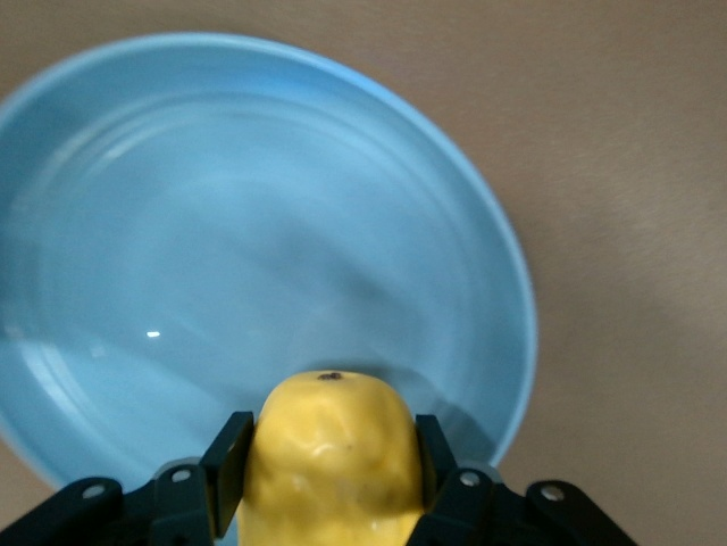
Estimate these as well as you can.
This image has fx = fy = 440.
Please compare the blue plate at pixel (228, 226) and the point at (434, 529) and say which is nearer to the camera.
Looks like the point at (434, 529).
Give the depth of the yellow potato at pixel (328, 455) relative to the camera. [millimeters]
Maybe 120 mm.
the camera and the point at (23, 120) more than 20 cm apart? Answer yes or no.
no
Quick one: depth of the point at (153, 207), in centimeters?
Depth: 14.9 cm.
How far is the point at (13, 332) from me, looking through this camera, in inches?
It's roughly 6.3 in from the lens.
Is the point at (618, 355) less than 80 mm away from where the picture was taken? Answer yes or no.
no
